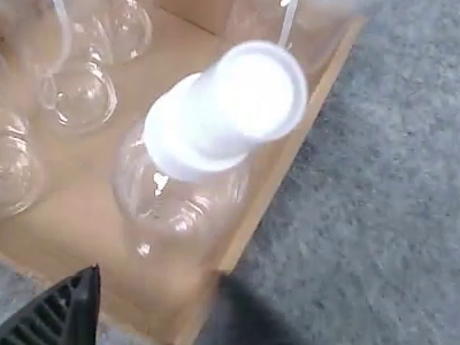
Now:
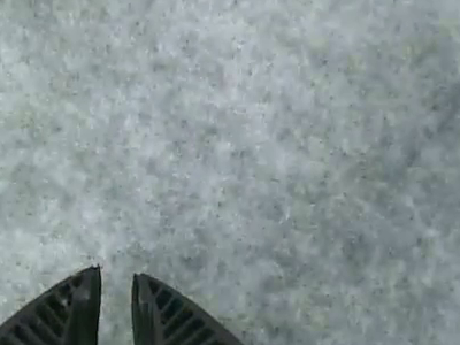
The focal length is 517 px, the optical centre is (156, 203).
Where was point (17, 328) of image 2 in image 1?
on the gripper
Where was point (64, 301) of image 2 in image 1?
on the gripper
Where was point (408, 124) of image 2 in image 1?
out of view
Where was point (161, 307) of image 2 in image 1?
on the gripper
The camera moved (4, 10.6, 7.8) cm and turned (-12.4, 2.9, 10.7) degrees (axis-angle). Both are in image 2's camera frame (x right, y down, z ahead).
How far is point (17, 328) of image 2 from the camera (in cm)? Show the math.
Same point in image 1: it moves with the camera, so can't triangulate
Depth by eye ≈ 10.4 cm
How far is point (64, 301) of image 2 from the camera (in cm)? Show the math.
Same point in image 1: it moves with the camera, so can't triangulate
Depth by eye ≈ 11.4 cm
